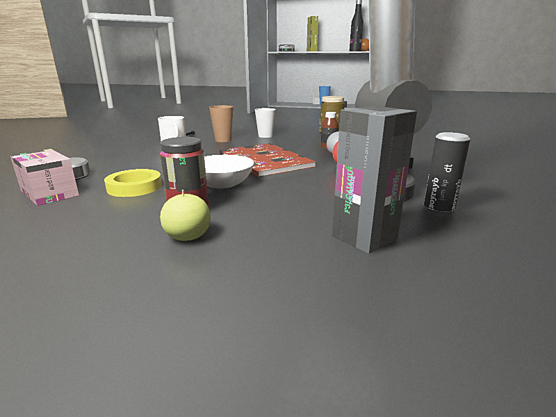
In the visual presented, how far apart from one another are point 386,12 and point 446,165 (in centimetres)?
26.5

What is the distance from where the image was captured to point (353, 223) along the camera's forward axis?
0.50 m

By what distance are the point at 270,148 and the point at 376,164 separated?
0.60m

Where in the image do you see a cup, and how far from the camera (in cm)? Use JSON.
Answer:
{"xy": [265, 121], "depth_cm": 118.1}

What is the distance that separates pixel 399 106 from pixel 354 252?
27.4 cm

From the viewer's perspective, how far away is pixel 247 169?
715 mm

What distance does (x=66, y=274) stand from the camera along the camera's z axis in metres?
0.45

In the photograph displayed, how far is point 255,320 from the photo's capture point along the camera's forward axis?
1.209ft

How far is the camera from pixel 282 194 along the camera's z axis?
704 millimetres

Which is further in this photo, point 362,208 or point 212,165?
point 212,165

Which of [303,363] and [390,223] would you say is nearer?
[303,363]

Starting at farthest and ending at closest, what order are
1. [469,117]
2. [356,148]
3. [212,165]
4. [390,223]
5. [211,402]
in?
[469,117], [212,165], [390,223], [356,148], [211,402]

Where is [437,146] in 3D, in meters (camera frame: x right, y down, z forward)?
(0.269, -0.104, 0.590)

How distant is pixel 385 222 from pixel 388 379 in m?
0.24

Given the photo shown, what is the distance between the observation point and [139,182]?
27.64 inches

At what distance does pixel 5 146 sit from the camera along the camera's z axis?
1086 millimetres

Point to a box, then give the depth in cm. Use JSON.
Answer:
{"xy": [44, 176], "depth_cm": 64.8}

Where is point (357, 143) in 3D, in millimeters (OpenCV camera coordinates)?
(104, -85, 458)

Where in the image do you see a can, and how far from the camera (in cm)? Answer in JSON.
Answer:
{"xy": [446, 172], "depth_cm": 58.9}

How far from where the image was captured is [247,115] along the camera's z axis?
1667mm
